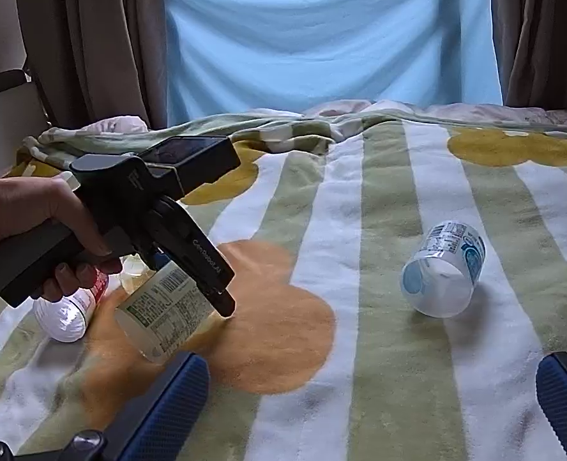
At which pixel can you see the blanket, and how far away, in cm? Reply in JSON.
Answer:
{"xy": [407, 384], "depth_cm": 24.4}

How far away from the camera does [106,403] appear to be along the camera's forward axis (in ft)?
0.937

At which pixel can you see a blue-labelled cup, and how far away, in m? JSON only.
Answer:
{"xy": [442, 269], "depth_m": 0.283}

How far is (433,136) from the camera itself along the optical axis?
593 mm

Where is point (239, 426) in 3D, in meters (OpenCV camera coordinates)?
(-0.035, 0.132, 0.245)

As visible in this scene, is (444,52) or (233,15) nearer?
(444,52)

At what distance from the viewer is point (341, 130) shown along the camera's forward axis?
72.8cm

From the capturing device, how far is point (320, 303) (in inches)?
13.68

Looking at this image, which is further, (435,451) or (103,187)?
(103,187)

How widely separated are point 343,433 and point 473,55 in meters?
1.161

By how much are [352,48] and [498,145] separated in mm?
711

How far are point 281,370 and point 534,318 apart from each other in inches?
8.01

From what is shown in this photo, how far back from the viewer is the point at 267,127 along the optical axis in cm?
73.5

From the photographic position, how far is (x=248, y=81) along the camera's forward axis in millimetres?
1197

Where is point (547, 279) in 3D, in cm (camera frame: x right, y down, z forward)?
(23.9, 4.4, 29.8)

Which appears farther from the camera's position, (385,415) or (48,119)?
(48,119)

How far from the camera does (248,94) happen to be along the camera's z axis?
1.216 metres

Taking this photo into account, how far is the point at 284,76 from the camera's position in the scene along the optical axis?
3.827 ft

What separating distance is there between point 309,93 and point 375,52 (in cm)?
23.8
